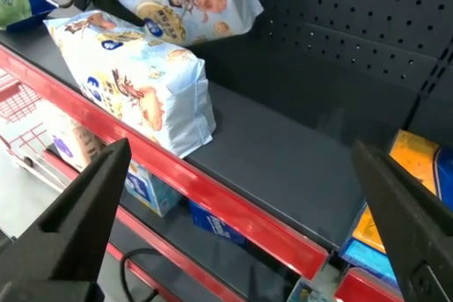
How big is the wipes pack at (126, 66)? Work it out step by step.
Physical size ~ 24.8 cm
Edge pixels: (52, 19), (215, 124)
Size in pixels = sqrt((215 - 52)**2 + (124 - 19)**2) = 194 px
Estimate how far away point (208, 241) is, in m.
0.700
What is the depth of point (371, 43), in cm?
40.8
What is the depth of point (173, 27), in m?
0.397
